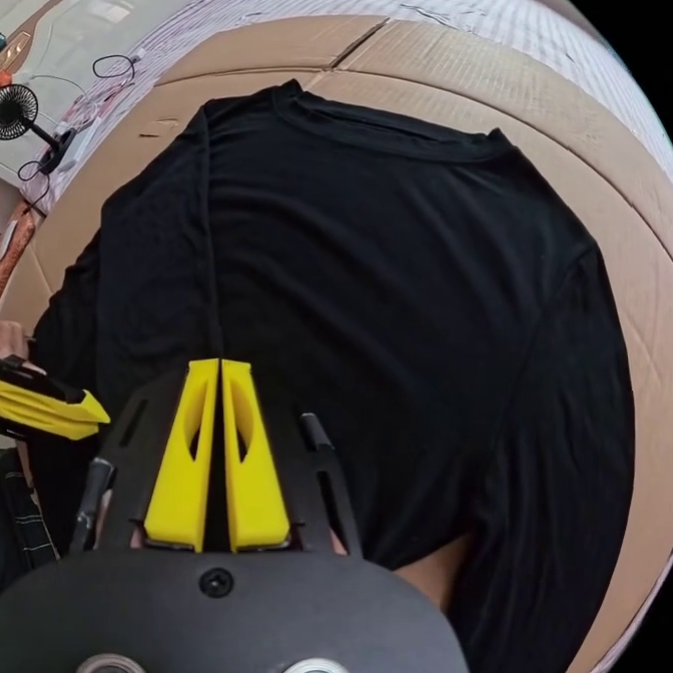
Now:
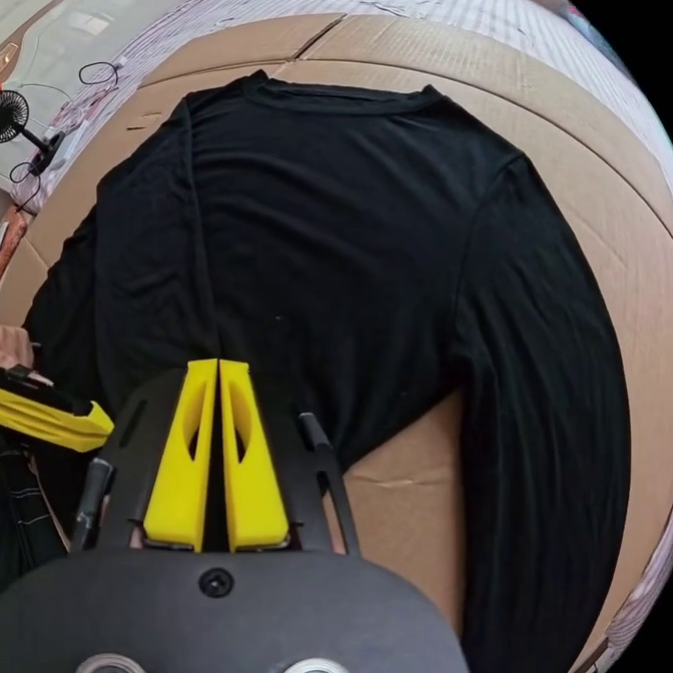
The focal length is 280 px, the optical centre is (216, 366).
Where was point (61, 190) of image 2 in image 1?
[68, 197]
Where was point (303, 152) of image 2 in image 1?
[343, 203]
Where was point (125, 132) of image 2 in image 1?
[138, 139]
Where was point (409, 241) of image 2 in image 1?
[457, 355]
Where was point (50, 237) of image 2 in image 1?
[55, 253]
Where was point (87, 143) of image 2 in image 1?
[98, 145]
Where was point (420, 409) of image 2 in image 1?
[425, 547]
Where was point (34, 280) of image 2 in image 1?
[39, 303]
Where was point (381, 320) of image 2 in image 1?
[407, 453]
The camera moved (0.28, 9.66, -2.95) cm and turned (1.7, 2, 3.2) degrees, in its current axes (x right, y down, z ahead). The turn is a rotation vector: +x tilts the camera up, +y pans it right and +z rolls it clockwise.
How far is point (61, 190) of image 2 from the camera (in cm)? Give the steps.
In image 1: (68, 197)
Lens distortion: too large to triangulate
Estimated depth ≈ 65.8 cm
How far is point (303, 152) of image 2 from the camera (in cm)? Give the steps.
In image 1: (343, 203)
Lens distortion: too large to triangulate
Estimated depth ≈ 27.1 cm
